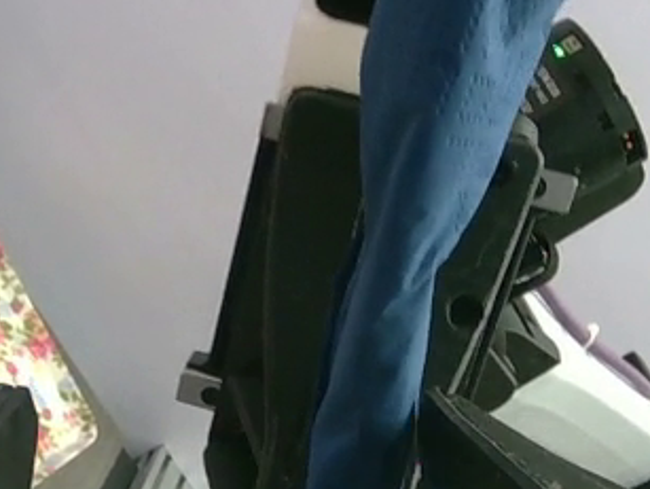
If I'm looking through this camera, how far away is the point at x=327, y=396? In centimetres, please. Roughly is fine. 14 centimetres
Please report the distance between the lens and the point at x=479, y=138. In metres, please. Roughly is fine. 0.12 metres
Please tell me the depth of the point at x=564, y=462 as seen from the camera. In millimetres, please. 107 millimetres
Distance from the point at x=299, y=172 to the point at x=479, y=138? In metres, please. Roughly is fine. 0.07 metres
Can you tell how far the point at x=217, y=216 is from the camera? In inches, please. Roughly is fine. 33 inches
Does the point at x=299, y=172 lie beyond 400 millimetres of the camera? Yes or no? no
